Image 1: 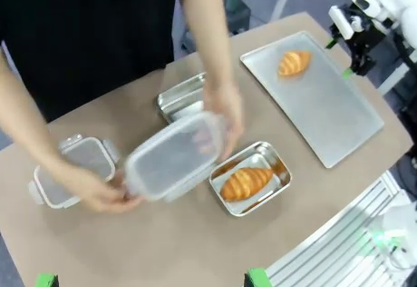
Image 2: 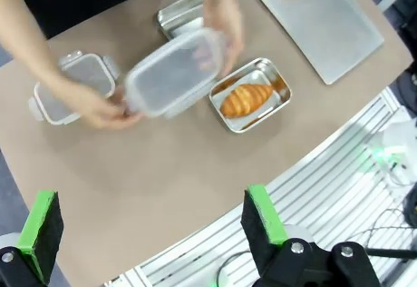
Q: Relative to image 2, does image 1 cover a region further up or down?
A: up
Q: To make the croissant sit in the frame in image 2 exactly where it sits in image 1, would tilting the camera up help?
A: yes
